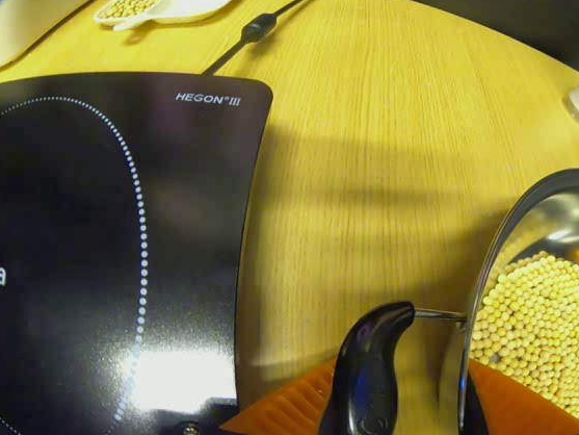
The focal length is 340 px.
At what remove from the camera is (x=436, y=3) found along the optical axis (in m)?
0.34

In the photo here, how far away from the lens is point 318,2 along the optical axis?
30.5cm

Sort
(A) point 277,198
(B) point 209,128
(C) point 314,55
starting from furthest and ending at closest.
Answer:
(C) point 314,55
(A) point 277,198
(B) point 209,128

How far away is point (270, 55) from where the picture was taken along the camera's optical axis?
25.1 cm

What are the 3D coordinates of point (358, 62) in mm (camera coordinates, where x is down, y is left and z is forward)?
(-154, -49, 259)

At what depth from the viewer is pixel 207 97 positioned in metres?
0.15

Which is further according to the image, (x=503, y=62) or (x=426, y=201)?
(x=503, y=62)

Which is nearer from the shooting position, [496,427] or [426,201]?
[496,427]

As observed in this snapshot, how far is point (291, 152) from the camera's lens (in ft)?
0.68

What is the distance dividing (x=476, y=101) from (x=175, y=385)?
1.072ft

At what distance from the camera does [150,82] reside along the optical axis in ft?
0.52

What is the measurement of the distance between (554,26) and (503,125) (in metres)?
0.28

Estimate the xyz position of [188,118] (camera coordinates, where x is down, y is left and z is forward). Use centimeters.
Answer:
(-5.2, 5.1, 14.8)

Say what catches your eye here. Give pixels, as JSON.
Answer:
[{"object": "black induction cooktop", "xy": [84, 239]}, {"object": "white board", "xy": [48, 1]}]

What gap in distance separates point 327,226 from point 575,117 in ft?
1.17

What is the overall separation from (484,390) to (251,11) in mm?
384

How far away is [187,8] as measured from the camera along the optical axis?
10.30 inches

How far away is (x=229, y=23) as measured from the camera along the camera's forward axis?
0.886 feet
